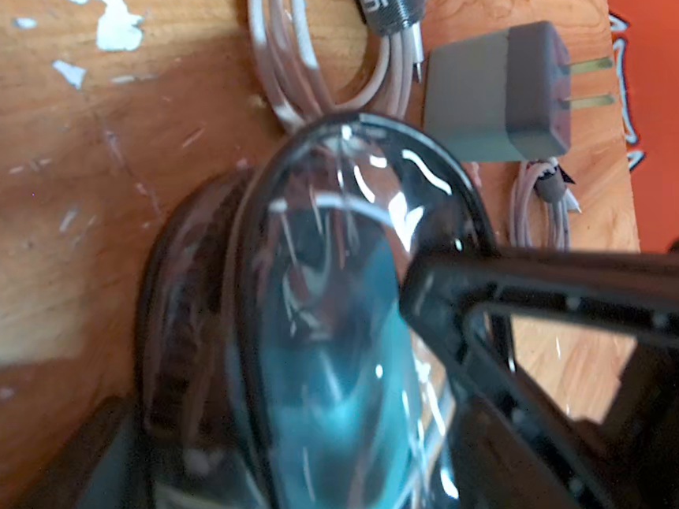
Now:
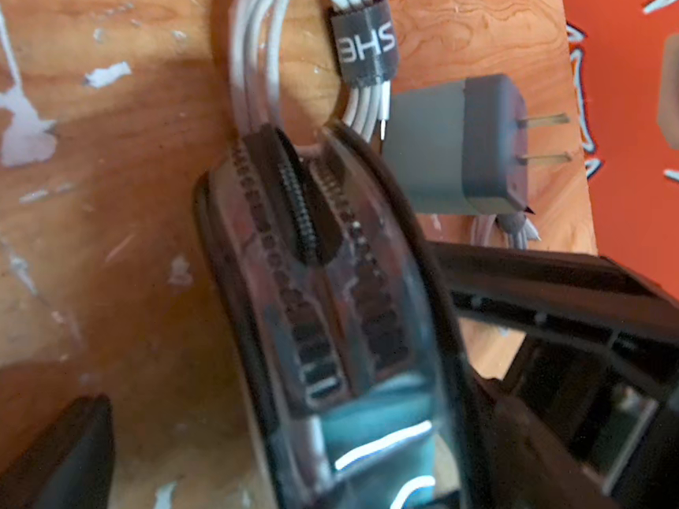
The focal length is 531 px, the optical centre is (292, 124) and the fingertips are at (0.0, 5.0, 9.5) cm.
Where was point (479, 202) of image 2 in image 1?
[523, 142]
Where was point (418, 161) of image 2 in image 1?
[461, 106]
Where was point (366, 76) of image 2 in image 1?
[392, 23]
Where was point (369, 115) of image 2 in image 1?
[404, 61]
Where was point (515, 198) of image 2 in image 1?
[558, 142]
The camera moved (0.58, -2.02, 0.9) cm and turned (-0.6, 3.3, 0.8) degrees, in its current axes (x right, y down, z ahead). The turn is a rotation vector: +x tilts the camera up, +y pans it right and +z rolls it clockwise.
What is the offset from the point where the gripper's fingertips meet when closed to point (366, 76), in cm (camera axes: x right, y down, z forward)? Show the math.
Same point in image 1: (392, 23)
Lens distortion: small
Without the rotation = (392, 23) rotated by (0.6, -3.3, -0.8) degrees = (359, 17)
Disparity in y = 17 - 76 = -59 px
Pixels from centre = 17 - 124 = -107 px
Depth = (focal length * move down - pixels from centre * move ahead) / disparity = (531 * (-2.02) - (-107) * 0.9) / (-59) = (-1072.62 - (-96.3)) / (-59) = -976.32 / (-59) = 16.5 cm
Right of the camera = (x - centre x) * depth / focal length = (366 - 292) * 16.5 / 531 = 2.3 cm
Down from the camera = (y - centre y) * depth / focal length = (76 - 124) * 16.5 / 531 = -1.5 cm
From the fingertips = (right, down, depth) - fingertips = (2.3, -1.5, 16.5) - (0.0, 5.0, 9.5) = (2.3, -6.5, 7.0) cm
Between the fingers? no
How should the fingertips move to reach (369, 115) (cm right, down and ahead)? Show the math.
Same point in image 1: (404, 61)
Lens distortion: small
Without the rotation = (404, 61) rotated by (0.6, -3.3, -0.8) degrees = (372, 55)
Disparity in y = 55 - 115 = -60 px
Pixels from centre = 55 - 124 = -69 px
Depth = (focal length * move down - pixels from centre * move ahead) / disparity = (531 * (-2.02) - (-69) * 0.9) / (-60) = (-1072.62 - (-62.1)) / (-60) = -1010.52 / (-60) = 16.8 cm
Right of the camera = (x - centre x) * depth / focal length = (369 - 292) * 16.8 / 531 = 2.4 cm
Down from the camera = (y - centre y) * depth / focal length = (115 - 124) * 16.8 / 531 = -0.3 cm
From the fingertips = (right, down, depth) - fingertips = (2.4, -0.3, 16.8) - (0.0, 5.0, 9.5) = (2.4, -5.3, 7.3) cm
Between the fingers? no
